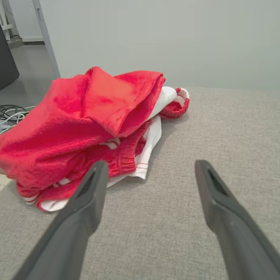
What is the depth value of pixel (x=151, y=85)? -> 22.1 centimeters.
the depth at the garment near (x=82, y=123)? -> 20.1 centimeters.
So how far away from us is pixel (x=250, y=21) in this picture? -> 54.9 centimeters.
